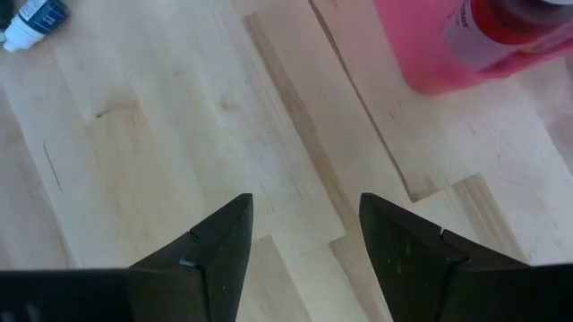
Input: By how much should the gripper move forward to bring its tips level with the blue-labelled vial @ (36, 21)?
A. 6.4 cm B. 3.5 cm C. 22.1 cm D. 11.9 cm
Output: D. 11.9 cm
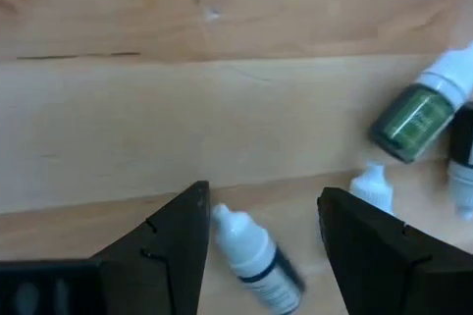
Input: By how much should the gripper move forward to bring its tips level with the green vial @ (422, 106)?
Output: 0.7 cm
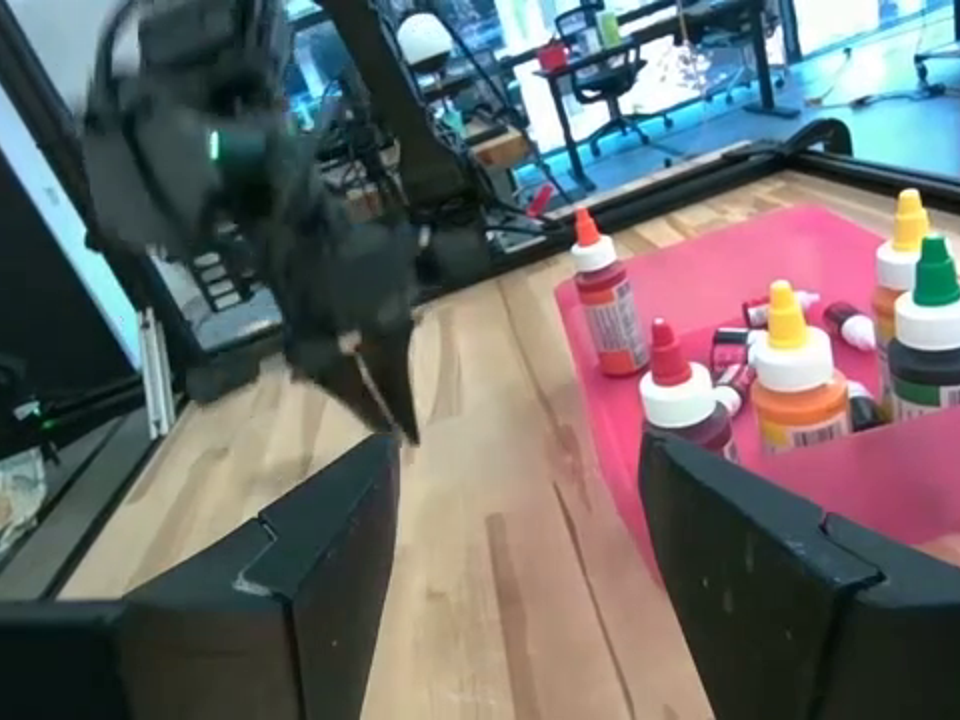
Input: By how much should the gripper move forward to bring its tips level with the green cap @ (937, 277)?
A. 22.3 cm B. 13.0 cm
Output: B. 13.0 cm
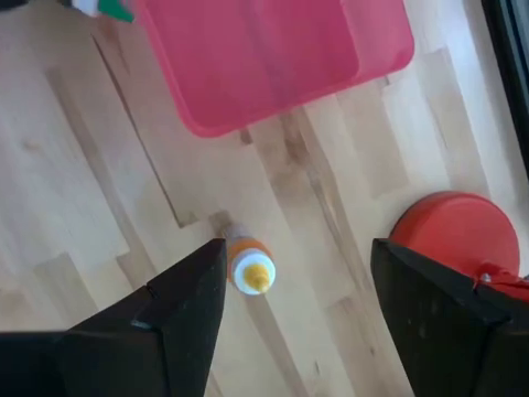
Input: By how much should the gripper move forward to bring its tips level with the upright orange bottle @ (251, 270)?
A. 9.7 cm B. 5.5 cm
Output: A. 9.7 cm
